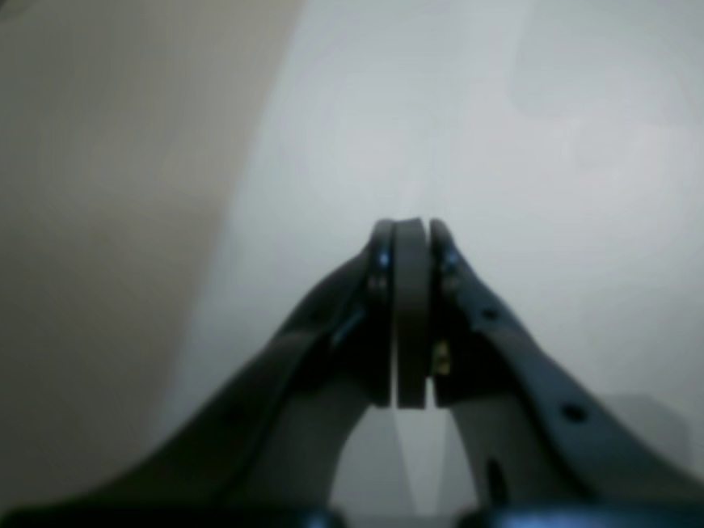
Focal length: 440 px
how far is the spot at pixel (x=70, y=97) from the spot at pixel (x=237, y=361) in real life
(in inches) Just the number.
6.1
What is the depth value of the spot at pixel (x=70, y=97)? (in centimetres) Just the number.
23.3
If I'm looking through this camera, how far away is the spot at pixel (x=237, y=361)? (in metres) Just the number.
0.204
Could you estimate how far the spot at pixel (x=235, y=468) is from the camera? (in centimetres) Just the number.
5.5
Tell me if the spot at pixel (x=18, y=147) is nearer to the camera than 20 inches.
Yep.
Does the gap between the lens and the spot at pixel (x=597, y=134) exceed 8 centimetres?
Yep.
